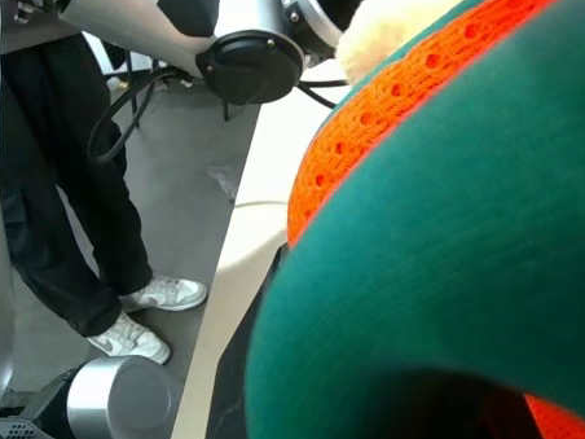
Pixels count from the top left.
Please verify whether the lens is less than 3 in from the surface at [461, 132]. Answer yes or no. Yes
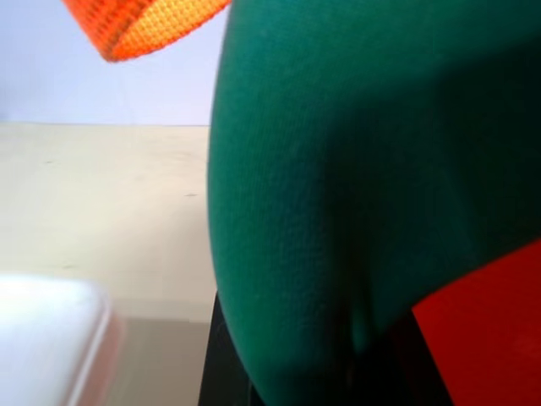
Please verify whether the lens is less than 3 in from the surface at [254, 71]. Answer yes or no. Yes
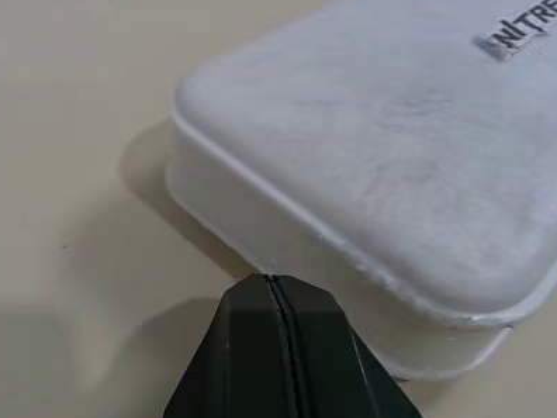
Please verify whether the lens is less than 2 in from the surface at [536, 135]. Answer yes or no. No
